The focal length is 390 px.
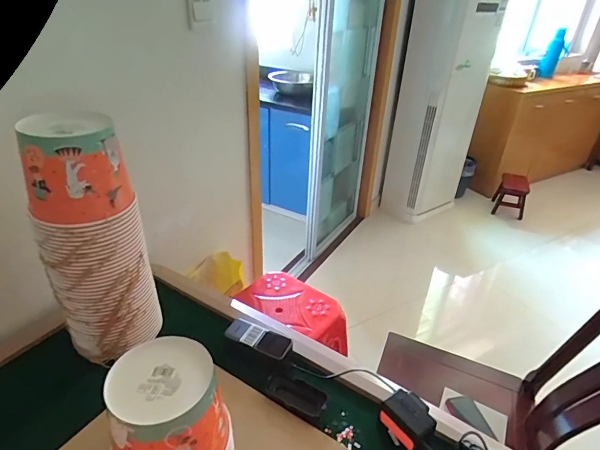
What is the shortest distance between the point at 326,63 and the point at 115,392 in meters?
2.01

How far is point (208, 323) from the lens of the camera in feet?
2.70

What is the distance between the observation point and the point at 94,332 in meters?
0.70

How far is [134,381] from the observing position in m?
0.48

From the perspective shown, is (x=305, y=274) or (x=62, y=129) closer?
(x=62, y=129)

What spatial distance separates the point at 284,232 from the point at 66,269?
1.82m

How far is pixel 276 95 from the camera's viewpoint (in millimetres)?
2722

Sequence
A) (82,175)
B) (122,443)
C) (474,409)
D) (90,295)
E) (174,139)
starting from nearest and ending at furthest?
(122,443) → (82,175) → (90,295) → (474,409) → (174,139)

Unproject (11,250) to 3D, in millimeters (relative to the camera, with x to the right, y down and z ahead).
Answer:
(-594, 52, 797)

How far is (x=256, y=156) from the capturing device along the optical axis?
56.18 inches

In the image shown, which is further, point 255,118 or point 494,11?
point 494,11

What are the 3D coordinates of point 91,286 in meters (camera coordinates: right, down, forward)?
(-0.351, 0.104, 0.651)

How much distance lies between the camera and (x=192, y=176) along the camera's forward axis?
1376 mm

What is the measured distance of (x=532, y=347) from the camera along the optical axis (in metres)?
2.18

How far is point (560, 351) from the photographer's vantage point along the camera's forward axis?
1029mm

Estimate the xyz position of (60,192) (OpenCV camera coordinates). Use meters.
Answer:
(-0.350, -0.047, 0.569)

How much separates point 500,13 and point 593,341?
201.5cm

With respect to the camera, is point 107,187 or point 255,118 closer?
point 107,187

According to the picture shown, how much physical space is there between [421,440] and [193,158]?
110.6 cm

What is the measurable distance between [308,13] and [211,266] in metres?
1.96

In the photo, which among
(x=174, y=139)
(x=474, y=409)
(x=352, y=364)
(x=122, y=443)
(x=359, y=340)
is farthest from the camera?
(x=359, y=340)

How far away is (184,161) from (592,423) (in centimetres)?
131.2

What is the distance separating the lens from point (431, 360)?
1.20m
